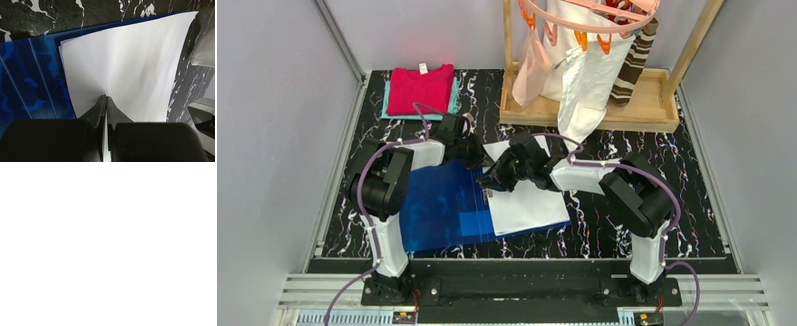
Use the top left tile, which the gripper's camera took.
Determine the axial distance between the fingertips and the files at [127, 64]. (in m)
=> Around 0.035 m.
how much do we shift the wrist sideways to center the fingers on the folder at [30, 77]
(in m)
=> 0.054 m to the left.
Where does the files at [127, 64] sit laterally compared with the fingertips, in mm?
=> 25 mm to the right.
